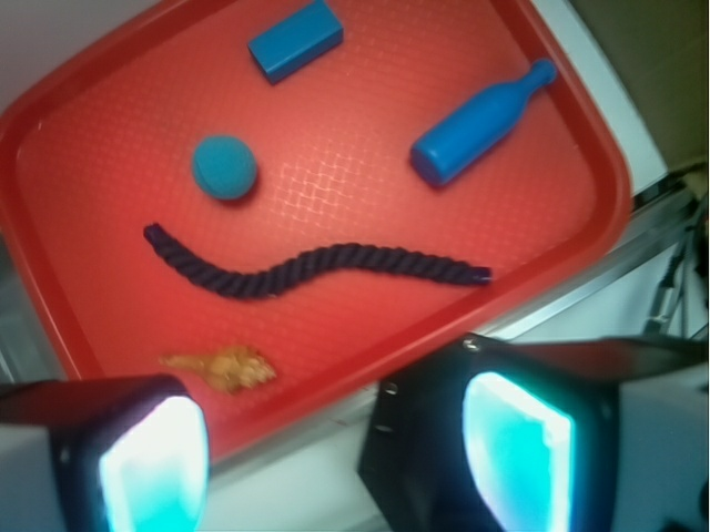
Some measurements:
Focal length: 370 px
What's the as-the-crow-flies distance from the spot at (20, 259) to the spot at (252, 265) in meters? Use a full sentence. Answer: The spot at (252, 265) lies at a distance from the spot at (20, 259) of about 0.17m.
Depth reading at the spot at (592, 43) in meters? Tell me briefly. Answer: The camera depth at the spot at (592, 43) is 0.26m.
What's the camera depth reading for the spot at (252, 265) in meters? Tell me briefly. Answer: From the lens, the spot at (252, 265) is about 0.25m away.
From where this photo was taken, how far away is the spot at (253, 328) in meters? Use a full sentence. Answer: The camera's distance to the spot at (253, 328) comes out to 0.25m.
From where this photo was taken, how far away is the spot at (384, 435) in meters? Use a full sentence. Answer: The estimated depth of the spot at (384, 435) from the camera is 0.24m.
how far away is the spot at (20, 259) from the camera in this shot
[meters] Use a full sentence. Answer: By my estimate, the spot at (20, 259) is 0.25m from the camera.
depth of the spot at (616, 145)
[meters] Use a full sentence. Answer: The z-distance from the camera to the spot at (616, 145) is 0.24m.
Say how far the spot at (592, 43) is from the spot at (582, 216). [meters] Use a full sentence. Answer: As the crow flies, the spot at (592, 43) to the spot at (582, 216) is 0.14m.
